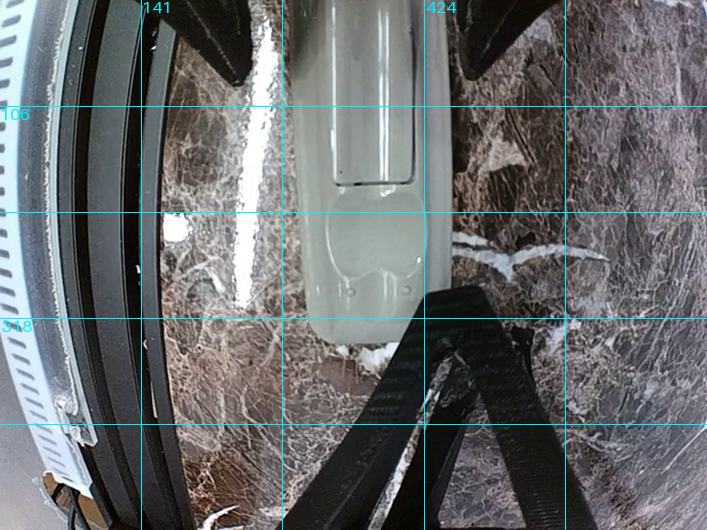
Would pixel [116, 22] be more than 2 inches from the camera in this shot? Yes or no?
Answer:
Yes
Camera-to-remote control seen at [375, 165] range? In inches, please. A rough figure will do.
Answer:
4 inches
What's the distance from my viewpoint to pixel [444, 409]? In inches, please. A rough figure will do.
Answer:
4 inches
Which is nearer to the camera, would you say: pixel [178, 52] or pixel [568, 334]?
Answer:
Pixel [178, 52]
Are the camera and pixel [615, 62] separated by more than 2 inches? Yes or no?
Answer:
Yes
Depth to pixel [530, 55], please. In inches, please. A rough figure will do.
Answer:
4 inches
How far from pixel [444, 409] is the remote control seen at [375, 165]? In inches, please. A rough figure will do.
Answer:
3 inches
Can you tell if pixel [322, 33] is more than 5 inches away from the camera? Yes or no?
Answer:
No
